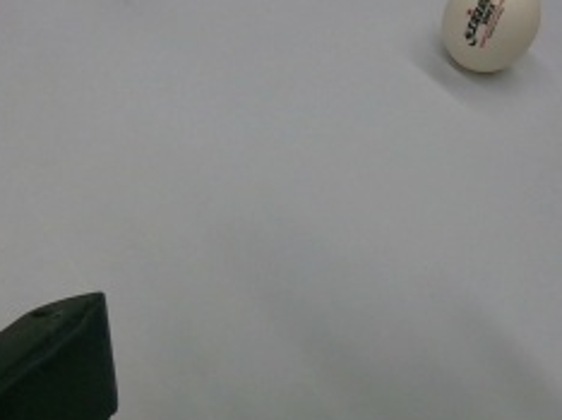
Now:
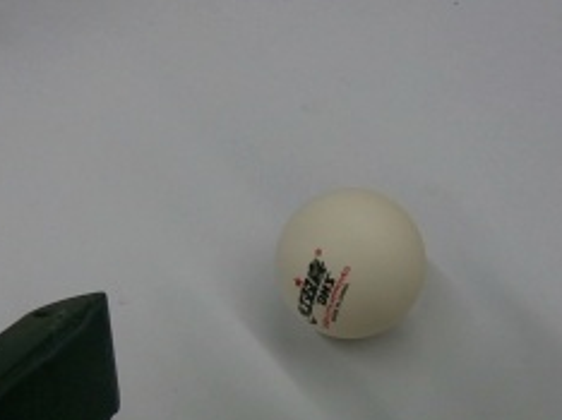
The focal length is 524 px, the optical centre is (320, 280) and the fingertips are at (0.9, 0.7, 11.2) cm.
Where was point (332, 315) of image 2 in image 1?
[489, 33]
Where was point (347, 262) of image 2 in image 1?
out of view
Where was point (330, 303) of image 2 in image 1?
[490, 23]
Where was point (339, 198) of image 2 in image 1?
out of view
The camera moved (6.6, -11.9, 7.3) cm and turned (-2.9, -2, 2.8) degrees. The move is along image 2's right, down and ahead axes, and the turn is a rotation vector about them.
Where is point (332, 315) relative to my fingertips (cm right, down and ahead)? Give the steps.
Match in image 1: (489, 33)
Lens distortion: small
Corrected for the turn = (489, 33) rotated by (2.9, 2, -2.8) degrees = (501, -12)
Disparity in y = -12 - 315 = -327 px
Pixels from centre = -12 - 280 = -292 px
Depth = (focal length * move down - pixels from centre * move ahead) / disparity = (524 * (-11.9) - (-292) * 7.3) / (-327) = (-6235.6 - (-2131.6)) / (-327) = -4104 / (-327) = 12.6 cm
Right of the camera = (x - centre x) * depth / focal length = (332 - 320) * 12.6 / 524 = 0.3 cm
Down from the camera = (y - centre y) * depth / focal length = (315 - 280) * 12.6 / 524 = 0.8 cm
From the fingertips = (right, down, depth) - fingertips = (0.3, 0.8, 12.6) - (0.9, 0.7, 11.2) = (-0.6, 0.1, 1.4) cm
Between the fingers? maybe
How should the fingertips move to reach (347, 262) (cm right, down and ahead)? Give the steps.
Match in image 1: out of view, so can't triangulate
Depth by eye ≈ 12.2 cm
Right of the camera = (x - centre x) * depth / focal length = (347 - 320) * 12.2 / 524 = 0.6 cm
Down from the camera = (y - centre y) * depth / focal length = (262 - 280) * 12.2 / 524 = -0.4 cm
From the fingertips = (right, down, depth) - fingertips = (0.6, -0.4, 12.2) - (0.9, 0.7, 11.2) = (-0.3, -1.1, 1.0) cm
Between the fingers? maybe
